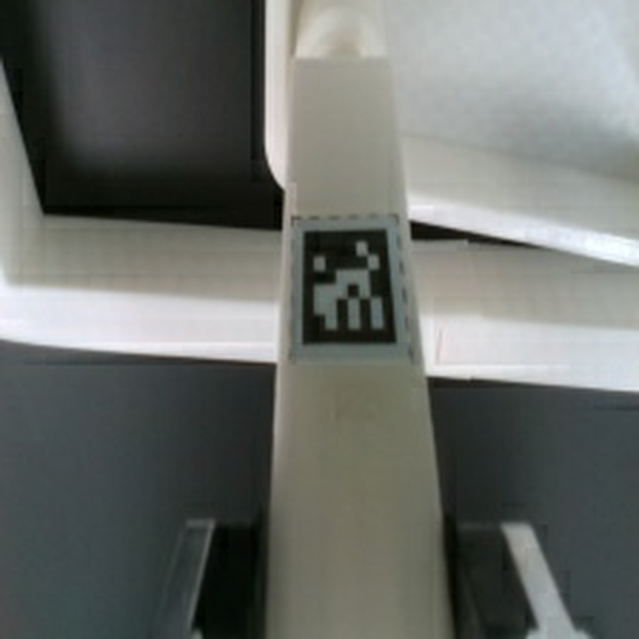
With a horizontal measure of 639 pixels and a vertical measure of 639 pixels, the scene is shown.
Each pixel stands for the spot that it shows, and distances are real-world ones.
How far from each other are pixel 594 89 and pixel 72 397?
0.929 feet

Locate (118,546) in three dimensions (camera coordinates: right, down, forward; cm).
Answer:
(-14.7, 9.3, 32.4)

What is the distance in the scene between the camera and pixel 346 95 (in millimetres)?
109

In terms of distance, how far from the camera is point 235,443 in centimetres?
27.8

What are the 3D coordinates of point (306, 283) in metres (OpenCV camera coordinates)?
(-0.003, -0.003, 0.090)

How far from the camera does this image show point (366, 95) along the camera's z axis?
109 millimetres

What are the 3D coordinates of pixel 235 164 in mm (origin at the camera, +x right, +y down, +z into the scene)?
(-40, -38, 205)

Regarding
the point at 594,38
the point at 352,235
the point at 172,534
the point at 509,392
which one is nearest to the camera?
the point at 352,235

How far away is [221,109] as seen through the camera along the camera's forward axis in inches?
7.69

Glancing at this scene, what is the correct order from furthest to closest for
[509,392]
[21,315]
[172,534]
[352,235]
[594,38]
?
[172,534], [509,392], [21,315], [594,38], [352,235]

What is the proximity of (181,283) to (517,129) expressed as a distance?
0.150 m

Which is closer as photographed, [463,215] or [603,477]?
[463,215]

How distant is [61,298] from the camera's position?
0.197 metres

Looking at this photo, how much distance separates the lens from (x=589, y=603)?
32.8 cm

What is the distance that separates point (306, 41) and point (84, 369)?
179 millimetres

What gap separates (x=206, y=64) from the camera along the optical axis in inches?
7.38

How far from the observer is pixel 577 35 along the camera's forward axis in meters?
0.177

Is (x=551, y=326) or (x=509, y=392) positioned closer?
(x=551, y=326)

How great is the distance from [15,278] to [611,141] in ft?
0.849

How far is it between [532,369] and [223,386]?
0.162 metres

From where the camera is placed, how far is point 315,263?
0.300 ft

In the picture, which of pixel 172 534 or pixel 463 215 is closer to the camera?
pixel 463 215

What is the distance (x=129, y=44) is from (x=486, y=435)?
21.8 centimetres
